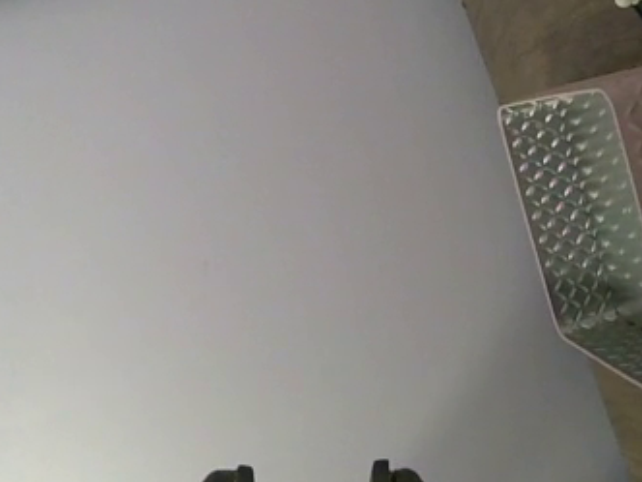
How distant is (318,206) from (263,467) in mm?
251

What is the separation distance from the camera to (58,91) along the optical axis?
73.1 centimetres

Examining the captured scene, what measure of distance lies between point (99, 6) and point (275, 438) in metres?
0.453

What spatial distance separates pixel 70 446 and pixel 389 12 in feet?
1.699

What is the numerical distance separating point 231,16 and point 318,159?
16.7 centimetres

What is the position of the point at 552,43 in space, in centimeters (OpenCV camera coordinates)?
(15.9, -13.6, 52.3)

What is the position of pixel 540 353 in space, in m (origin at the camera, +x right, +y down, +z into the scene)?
(0.206, 0.106, 0.715)

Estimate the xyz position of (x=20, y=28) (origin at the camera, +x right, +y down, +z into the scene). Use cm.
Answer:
(-29.7, -21.0, 73.4)

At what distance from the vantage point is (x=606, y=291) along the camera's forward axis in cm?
53.1

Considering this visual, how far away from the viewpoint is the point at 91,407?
2.322ft

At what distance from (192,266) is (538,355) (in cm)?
33.8

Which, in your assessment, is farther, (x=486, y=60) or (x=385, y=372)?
(x=385, y=372)

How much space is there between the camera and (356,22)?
29.17 inches

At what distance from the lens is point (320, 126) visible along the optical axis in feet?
2.402

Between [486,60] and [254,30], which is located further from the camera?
[254,30]

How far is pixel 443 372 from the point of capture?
71.3 centimetres

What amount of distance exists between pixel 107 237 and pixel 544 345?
0.428 m

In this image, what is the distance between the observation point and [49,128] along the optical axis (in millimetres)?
728

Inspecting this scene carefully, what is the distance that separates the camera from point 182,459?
0.705 m

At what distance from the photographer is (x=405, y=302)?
719 mm
